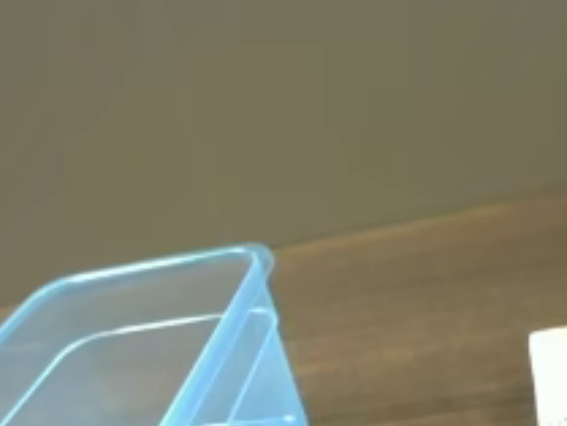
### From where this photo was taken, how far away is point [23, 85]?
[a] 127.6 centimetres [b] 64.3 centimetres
b

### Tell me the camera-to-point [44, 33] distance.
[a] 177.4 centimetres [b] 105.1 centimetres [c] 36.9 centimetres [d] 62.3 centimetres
d

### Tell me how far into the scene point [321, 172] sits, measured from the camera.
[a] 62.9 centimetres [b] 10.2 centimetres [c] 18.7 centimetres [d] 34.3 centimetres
a

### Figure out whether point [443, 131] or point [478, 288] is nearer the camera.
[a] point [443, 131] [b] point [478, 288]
b

